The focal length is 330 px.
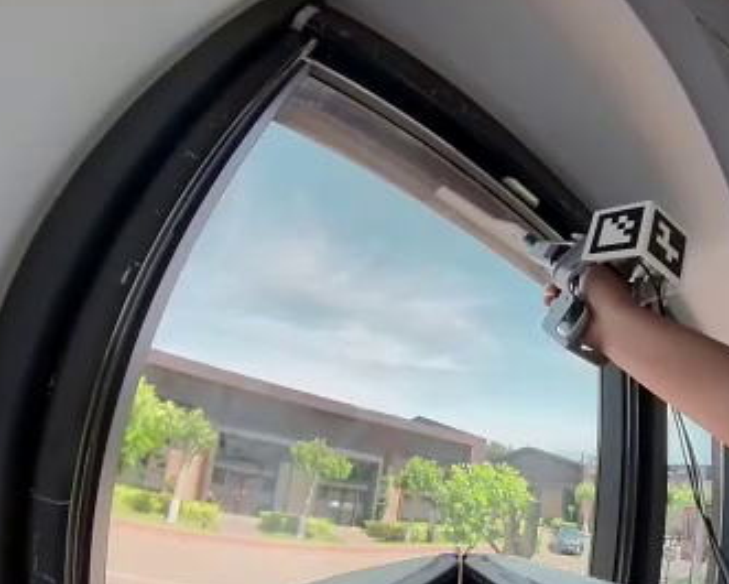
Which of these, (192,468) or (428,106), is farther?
(428,106)

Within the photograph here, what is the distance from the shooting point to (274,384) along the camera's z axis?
36.0cm

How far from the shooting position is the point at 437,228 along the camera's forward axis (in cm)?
54.2

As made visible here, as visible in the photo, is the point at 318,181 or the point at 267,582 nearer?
the point at 267,582

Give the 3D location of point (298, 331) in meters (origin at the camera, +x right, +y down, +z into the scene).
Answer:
(-0.076, 0.043, 0.394)

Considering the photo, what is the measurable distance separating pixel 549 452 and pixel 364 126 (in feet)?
2.104

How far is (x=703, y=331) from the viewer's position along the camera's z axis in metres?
0.809

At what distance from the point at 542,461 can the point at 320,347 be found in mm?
423

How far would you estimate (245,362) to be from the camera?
358 mm

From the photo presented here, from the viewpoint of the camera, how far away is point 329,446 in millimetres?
354

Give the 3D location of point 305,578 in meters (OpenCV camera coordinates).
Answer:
(-0.084, 0.296, 0.281)

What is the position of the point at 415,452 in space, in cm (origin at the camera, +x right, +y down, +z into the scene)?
(5.8, 20.2, 38.7)

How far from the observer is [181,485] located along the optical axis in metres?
0.284

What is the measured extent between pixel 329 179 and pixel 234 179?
126 millimetres

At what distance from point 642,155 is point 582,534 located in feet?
2.547

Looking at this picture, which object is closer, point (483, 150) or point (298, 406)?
point (298, 406)

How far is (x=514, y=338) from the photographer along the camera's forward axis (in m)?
0.531

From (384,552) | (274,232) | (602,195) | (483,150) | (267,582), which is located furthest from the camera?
(602,195)

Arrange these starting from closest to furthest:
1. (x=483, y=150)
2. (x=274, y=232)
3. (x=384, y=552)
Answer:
(x=384, y=552)
(x=274, y=232)
(x=483, y=150)

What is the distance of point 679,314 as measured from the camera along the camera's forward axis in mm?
803

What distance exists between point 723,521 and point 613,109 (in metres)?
2.297

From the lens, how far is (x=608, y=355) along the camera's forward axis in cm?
27.9

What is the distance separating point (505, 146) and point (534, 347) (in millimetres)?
350
